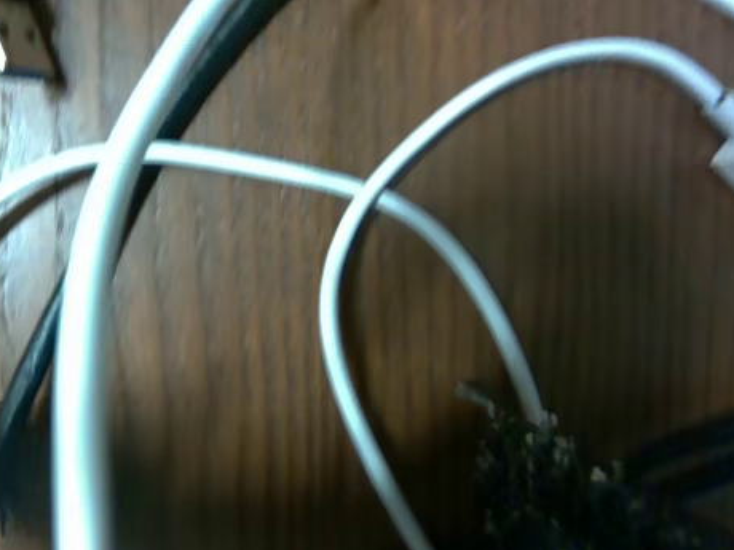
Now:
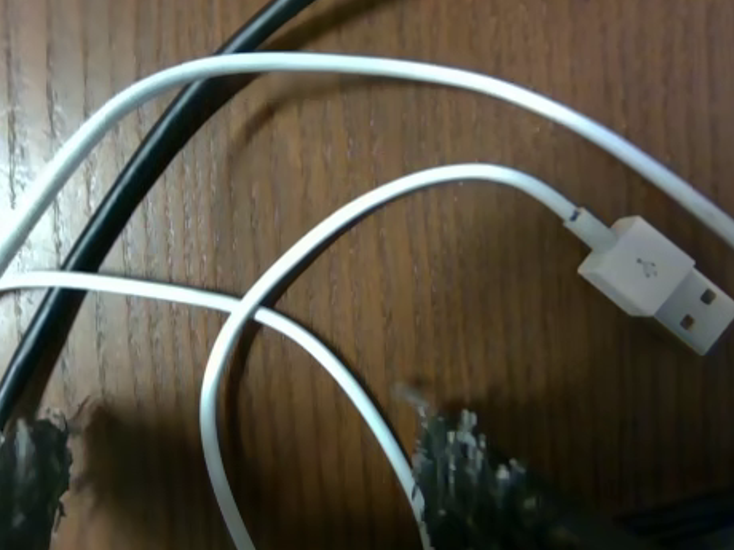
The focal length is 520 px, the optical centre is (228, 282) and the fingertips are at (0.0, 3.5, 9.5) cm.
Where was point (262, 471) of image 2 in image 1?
[370, 371]
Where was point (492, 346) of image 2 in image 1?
[616, 242]
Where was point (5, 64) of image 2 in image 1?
out of view
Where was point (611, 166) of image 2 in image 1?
out of view
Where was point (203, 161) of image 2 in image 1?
[322, 24]
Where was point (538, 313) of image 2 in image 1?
[664, 210]
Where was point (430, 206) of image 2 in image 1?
[564, 89]
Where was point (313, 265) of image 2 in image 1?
[440, 147]
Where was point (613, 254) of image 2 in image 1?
out of view
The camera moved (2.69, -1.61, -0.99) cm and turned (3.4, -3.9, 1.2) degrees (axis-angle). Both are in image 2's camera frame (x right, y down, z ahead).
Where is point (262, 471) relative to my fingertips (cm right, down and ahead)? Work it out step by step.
Match in image 1: (370, 371)
Lens distortion: small
Corrected for the turn = (370, 371) rotated by (-3.4, 3.9, -1.2) degrees = (413, 402)
Shift in x = 413 - 262 = 151 px
Pixels from centre = 413 - 228 = 185 px
Depth = (focal length * move right - pixels from centre * move ahead) / shift = (520 * 2.69 - 185 * (-0.99)) / 151 = (1398.8 - (-183.15)) / 151 = 1581.95 / 151 = 10.5 cm
Right of the camera = (x - centre x) * depth / focal length = (262 - 228) * 10.5 / 520 = 0.7 cm
Down from the camera = (y - centre y) * depth / focal length = (471 - 282) * 10.5 / 520 = 3.8 cm
From the fingertips = (right, down, depth) - fingertips = (0.7, 3.8, 10.5) - (0.0, 3.5, 9.5) = (0.7, 0.3, 1.0) cm
Would the fingertips close on that exact spot? maybe
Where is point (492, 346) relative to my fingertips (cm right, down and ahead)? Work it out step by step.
Match in image 1: (616, 242)
Lens distortion: small
Corrected for the turn = (616, 242) rotated by (-3.4, 3.9, -1.2) degrees = (672, 263)
Shift in x = 672 - 492 = 180 px
Pixels from centre = 672 - 228 = 444 px
Depth = (focal length * move right - pixels from centre * move ahead) / shift = (520 * 2.69 - 444 * (-0.99)) / 180 = (1398.8 - (-439.56)) / 180 = 1838.36 / 180 = 10.2 cm
Right of the camera = (x - centre x) * depth / focal length = (492 - 228) * 10.2 / 520 = 5.2 cm
Down from the camera = (y - centre y) * depth / focal length = (346 - 282) * 10.2 / 520 = 1.3 cm
From the fingertips = (right, down, depth) - fingertips = (5.2, 1.3, 10.2) - (0.0, 3.5, 9.5) = (5.2, -2.2, 0.7) cm
Would the fingertips close on that exact spot? no
